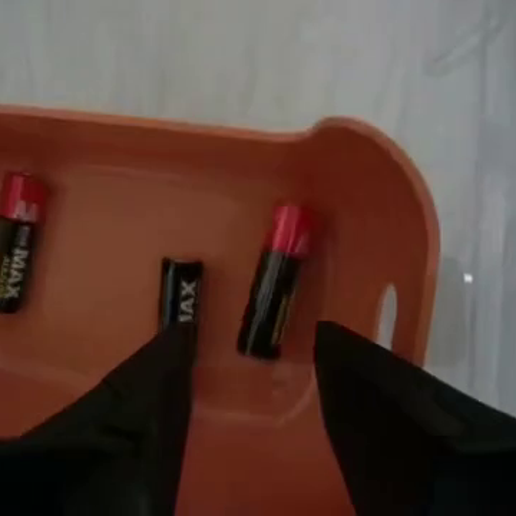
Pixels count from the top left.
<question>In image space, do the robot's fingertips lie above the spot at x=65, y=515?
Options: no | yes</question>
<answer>yes</answer>
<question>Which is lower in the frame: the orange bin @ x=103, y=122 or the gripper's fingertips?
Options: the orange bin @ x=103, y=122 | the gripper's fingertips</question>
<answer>the gripper's fingertips</answer>
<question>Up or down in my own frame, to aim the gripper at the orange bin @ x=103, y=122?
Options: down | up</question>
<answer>up</answer>
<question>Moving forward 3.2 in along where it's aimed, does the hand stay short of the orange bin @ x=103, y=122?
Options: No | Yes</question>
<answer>No</answer>
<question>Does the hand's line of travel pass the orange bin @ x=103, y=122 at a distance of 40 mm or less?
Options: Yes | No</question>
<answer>No</answer>
